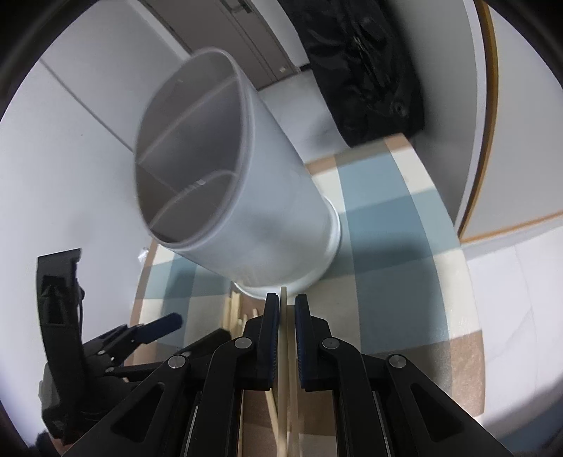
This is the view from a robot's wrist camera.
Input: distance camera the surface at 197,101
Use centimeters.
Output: About 12.5 centimeters.
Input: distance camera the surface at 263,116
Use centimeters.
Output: About 9.4 centimeters.
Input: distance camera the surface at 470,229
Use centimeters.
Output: About 32.3 centimeters.
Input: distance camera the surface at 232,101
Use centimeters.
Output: About 10.1 centimeters.
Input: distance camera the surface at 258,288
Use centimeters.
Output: About 17.1 centimeters.
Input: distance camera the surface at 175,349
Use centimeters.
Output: About 21.2 centimeters.
